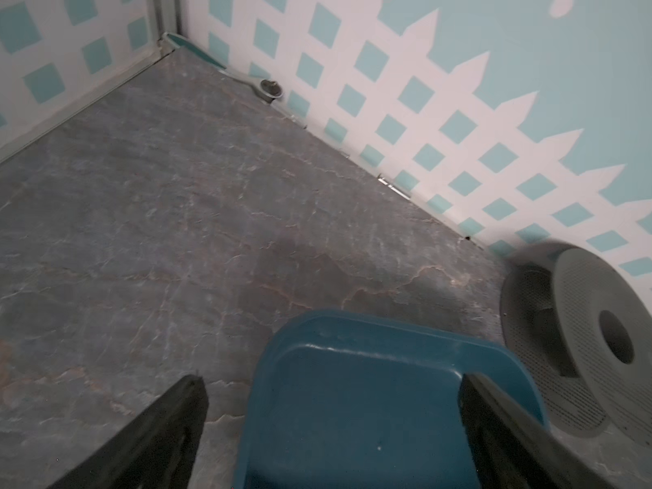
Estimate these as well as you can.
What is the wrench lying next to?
The wall with the lattice pattern.
Is the grey spool located at x=577, y=296 in front of point x=114, y=455, as seen from the camera? Answer yes or no.
No.
Check if point x=131, y=191 is closer to camera than point x=366, y=56. Answer yes or no.
Yes.
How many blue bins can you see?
Just one.
Give me the depth of point x=153, y=147. (Unit: cm) A rough figure will do.
26 centimeters.
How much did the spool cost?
I can't tell the spool's price from what I see.
distance from camera to point x=85, y=65? (Unit: cm) A rough figure will do.
29 centimeters.
